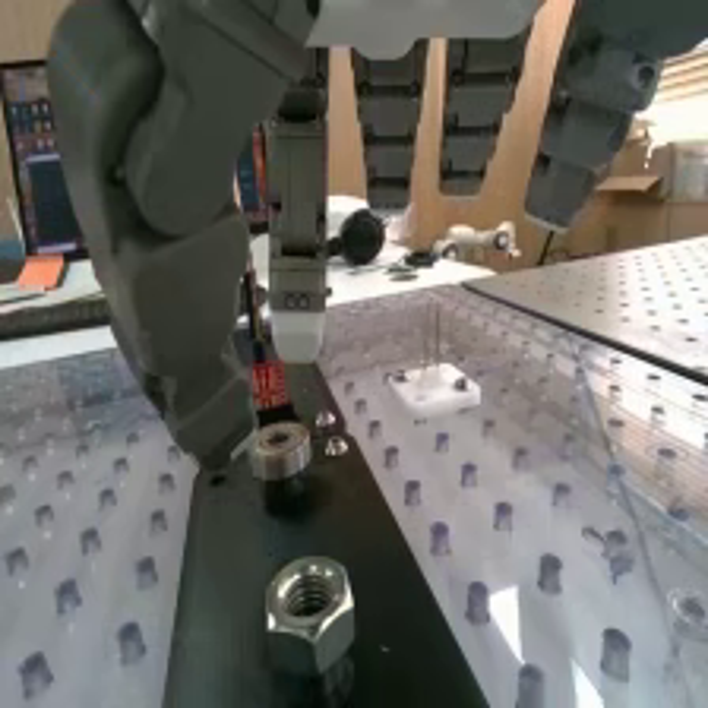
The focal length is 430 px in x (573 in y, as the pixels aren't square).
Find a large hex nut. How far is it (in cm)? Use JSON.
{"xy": [311, 602], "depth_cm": 10.0}
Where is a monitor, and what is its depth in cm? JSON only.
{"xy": [48, 225], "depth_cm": 92.7}
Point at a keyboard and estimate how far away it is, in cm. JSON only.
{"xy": [71, 314], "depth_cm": 82.3}
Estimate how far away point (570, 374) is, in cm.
24.1
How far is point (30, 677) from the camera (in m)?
0.117
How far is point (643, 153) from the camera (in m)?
2.568
